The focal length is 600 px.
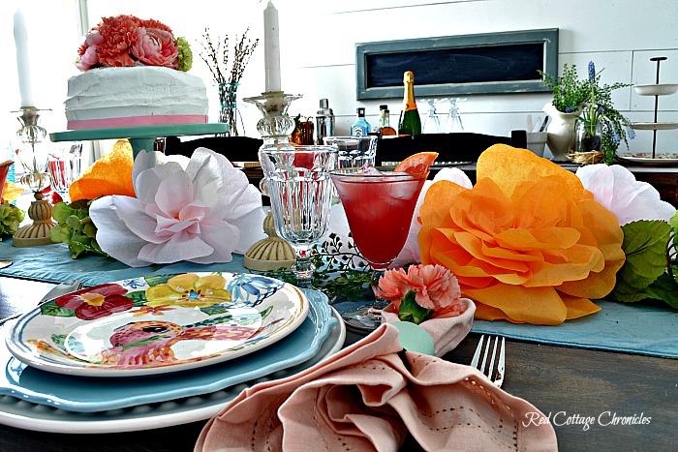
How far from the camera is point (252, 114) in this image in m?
3.85

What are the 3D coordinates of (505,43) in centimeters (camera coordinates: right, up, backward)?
(84, 93, -305)

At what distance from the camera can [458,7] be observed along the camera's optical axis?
124 inches

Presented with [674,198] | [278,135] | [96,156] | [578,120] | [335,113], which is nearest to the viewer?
[278,135]

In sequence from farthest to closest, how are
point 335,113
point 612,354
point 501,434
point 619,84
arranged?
point 335,113 > point 619,84 > point 612,354 > point 501,434

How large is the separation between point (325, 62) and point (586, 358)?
10.4ft

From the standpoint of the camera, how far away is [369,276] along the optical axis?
0.74 meters

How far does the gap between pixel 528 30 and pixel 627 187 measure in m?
2.58

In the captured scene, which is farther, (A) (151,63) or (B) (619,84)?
(B) (619,84)

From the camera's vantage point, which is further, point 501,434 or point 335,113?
point 335,113

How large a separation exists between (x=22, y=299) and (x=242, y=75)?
127 inches

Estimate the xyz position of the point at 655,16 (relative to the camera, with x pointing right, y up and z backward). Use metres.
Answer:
(1.48, 0.98, -2.81)

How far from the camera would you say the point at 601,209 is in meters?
0.66

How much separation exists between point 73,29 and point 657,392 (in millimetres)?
4406

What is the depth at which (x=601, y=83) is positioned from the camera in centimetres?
296

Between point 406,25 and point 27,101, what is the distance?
2.43 meters

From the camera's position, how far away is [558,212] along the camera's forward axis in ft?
2.09

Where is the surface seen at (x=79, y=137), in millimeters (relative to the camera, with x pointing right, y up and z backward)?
(-408, 139, -951)

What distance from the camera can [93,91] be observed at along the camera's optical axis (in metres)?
1.00

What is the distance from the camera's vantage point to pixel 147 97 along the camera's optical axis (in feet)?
3.29

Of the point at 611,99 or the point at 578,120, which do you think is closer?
the point at 578,120

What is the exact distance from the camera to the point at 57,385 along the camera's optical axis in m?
0.45

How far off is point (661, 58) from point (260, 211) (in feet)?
6.58
